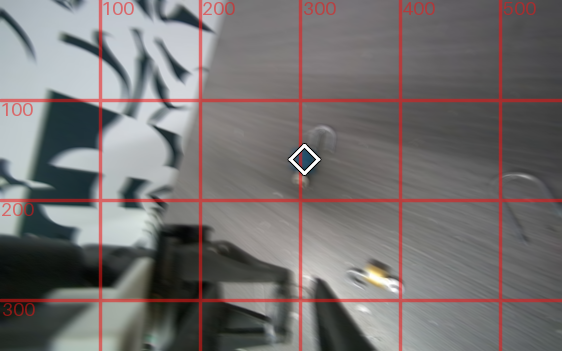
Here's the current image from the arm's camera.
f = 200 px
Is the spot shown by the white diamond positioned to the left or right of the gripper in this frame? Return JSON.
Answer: {"estimate": "right"}
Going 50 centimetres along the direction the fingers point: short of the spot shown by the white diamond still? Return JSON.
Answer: {"estimate": false}
